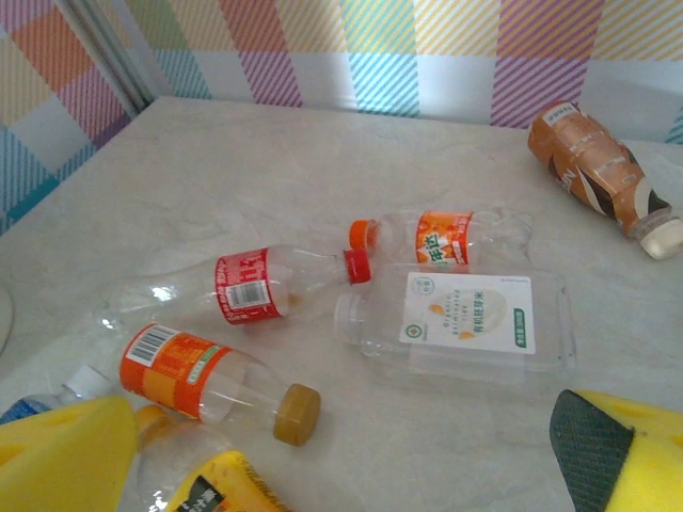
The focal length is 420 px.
Depth reading at the brown bottle at column 593, row 161 in mm?
355mm
The tan cap at column 297, row 415 vs the orange-capped bottle at column 443, row 236: is the first one farther from the camera? Yes or no?
No
Tell me how far into the scene the spot at pixel column 218, row 187 sits, measured from the camera. I need it in mm.
524mm
